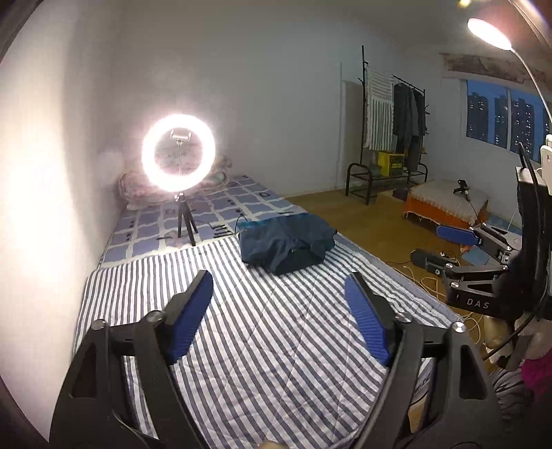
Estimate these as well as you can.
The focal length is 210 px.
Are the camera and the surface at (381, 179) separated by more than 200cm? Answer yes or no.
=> yes
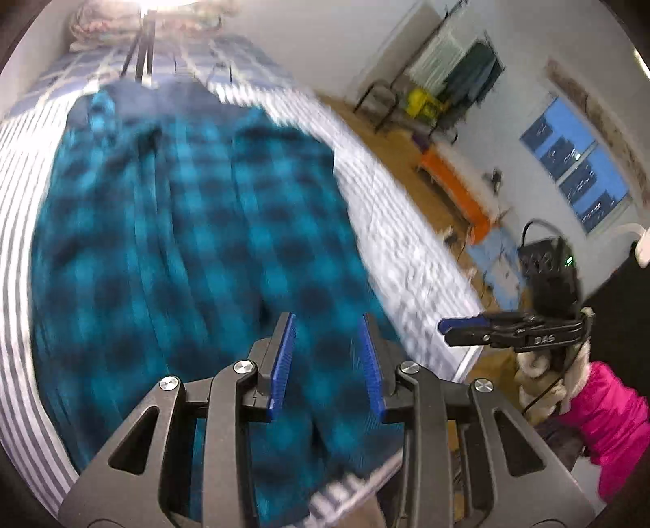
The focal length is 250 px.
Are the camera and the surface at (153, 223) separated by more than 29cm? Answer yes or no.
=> no
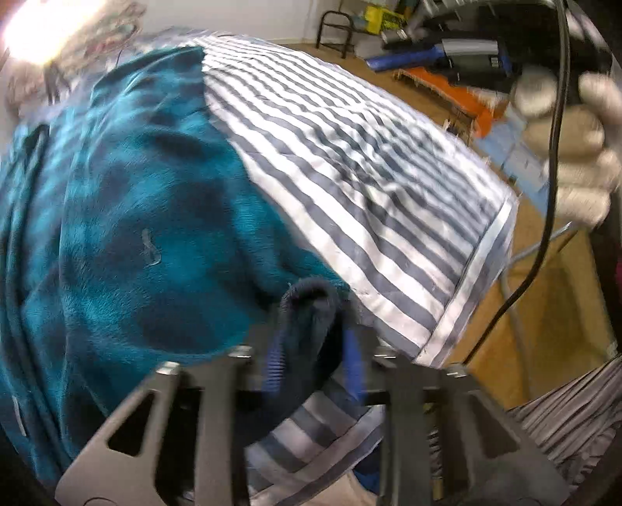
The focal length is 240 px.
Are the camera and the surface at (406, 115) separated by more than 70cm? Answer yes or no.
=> no
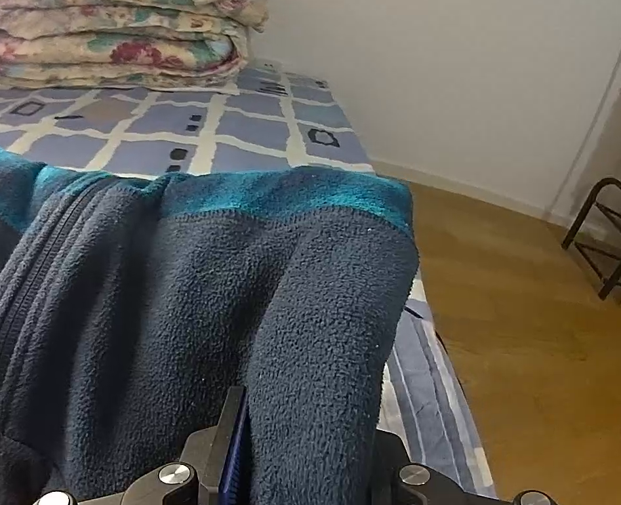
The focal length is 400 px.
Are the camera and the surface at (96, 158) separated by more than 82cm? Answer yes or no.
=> no
